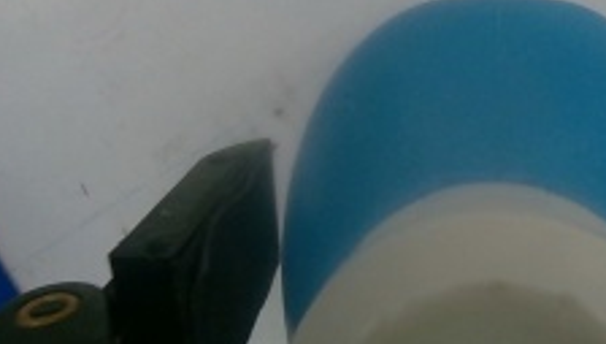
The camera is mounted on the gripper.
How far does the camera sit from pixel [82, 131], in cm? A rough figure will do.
27 cm
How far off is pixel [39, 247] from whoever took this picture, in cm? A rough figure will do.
28 cm
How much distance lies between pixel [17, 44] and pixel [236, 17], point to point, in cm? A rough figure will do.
10 cm
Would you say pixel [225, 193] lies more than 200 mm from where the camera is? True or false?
False
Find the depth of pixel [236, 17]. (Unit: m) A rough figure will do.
0.24 m
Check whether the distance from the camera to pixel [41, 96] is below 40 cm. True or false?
True
